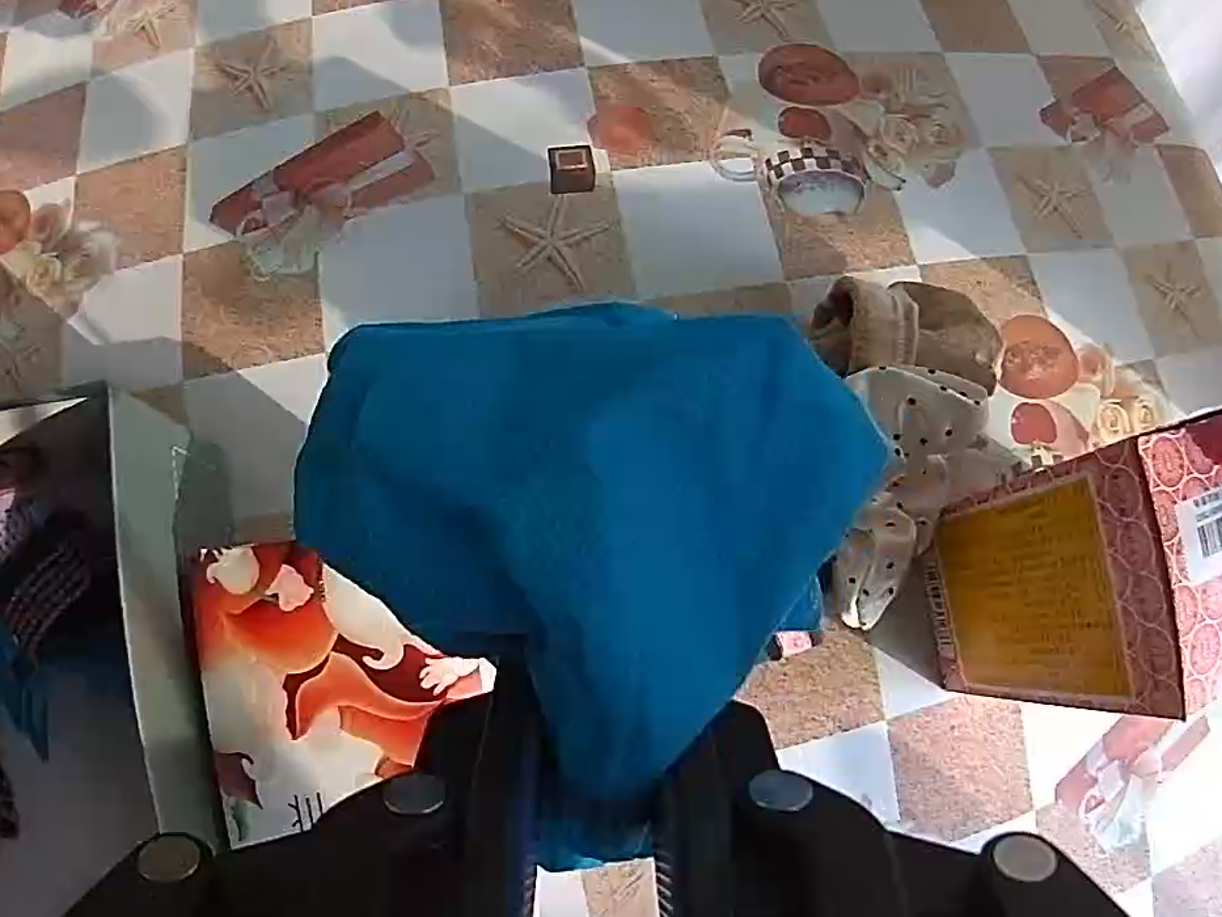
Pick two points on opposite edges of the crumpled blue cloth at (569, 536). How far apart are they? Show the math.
Real size ≈ 6.1 cm
Edges: (430, 643), (812, 352)
Apparent size = √((812 - 430)² + (643 - 352)²) = 480 px
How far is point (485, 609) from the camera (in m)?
0.09
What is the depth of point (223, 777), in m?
0.22
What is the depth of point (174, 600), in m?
0.23
